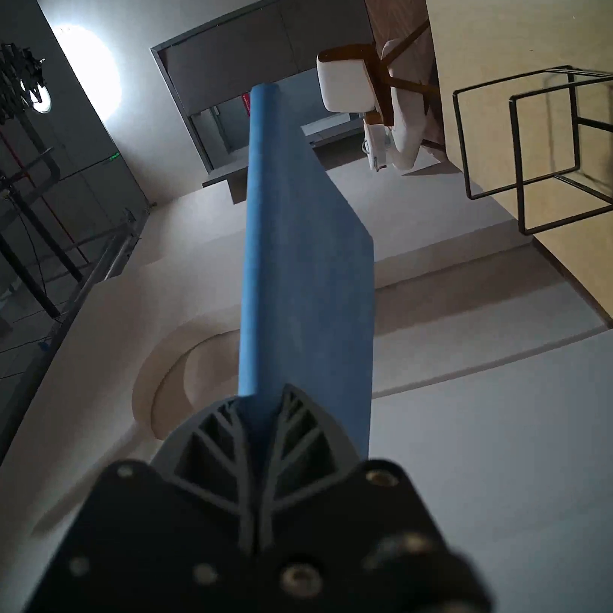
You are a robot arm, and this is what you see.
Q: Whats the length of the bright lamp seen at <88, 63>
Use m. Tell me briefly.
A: The overall length of the bright lamp seen at <88, 63> works out to 0.95 metres.
